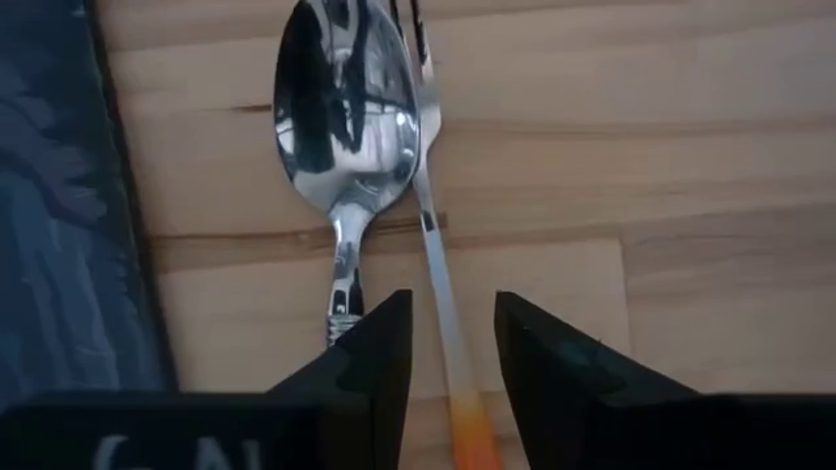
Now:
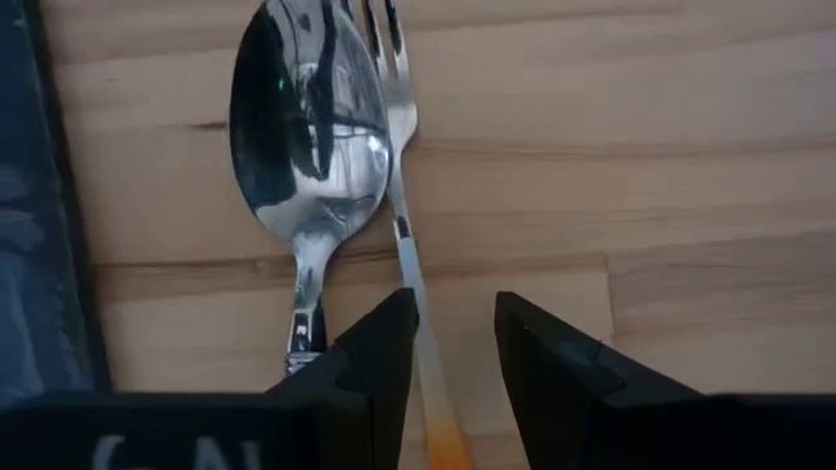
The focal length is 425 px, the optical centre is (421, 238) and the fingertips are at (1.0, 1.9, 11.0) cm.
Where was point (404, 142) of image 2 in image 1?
[430, 142]
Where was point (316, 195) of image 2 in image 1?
[351, 170]
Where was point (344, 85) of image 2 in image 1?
[375, 68]
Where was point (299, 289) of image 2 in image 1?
[339, 259]
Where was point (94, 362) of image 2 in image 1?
[155, 325]
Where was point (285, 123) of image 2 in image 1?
[324, 106]
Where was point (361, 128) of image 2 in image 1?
[390, 106]
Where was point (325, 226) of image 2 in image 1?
[360, 200]
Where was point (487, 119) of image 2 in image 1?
[505, 102]
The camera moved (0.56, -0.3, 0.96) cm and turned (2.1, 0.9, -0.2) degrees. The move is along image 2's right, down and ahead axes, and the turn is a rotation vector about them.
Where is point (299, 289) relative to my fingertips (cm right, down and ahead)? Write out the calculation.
In image 1: (339, 259)
Lens distortion: small
Without the rotation = (339, 259) rotated by (-2.1, -0.9, 0.2) degrees = (332, 274)
Disparity in x = 332 - 299 = 33 px
Pixels from centre = 332 - 421 = -89 px
Depth = (focal length × move right - pixels from centre × move ahead) / disparity = (425 × 0.56 - (-89) × 0.96) / 33 = (238 - (-85.44)) / 33 = 323.44 / 33 = 9.8 cm
Right of the camera = (x - centre x) × depth / focal length = (299 - 421) × 9.8 / 425 = -2.8 cm
Down from the camera = (y - centre y) × depth / focal length = (289 - 238) × 9.8 / 425 = 1.2 cm
Offset = (right, down, depth) - fingertips = (-2.8, 1.2, 9.8) - (1.0, 1.9, 11.0) = (-3.8, -0.7, -1.2) cm
Would closing now pinch that exact spot? maybe
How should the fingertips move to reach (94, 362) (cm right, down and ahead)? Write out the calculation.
In image 1: (155, 325)
Lens distortion: small
Without the rotation = (155, 325) rotated by (-2.1, -0.9, 0.2) degrees = (143, 341)
Disparity in x = 143 - 94 = 49 px
Pixels from centre = 143 - 421 = -278 px
Depth = (focal length × move right - pixels from centre × move ahead) / disparity = (425 × 0.56 - (-278) × 0.96) / 49 = (238 - (-266.88)) / 49 = 504.88 / 49 = 10.3 cm
Right of the camera = (x - centre x) × depth / focal length = (94 - 421) × 10.3 / 425 = -7.9 cm
Down from the camera = (y - centre y) × depth / focal length = (362 - 238) × 10.3 / 425 = 3.0 cm
Offset = (right, down, depth) - fingertips = (-7.9, 3.0, 10.3) - (1.0, 1.9, 11.0) = (-8.9, 1.1, -0.7) cm
Would closing now pinch that exact spot? no
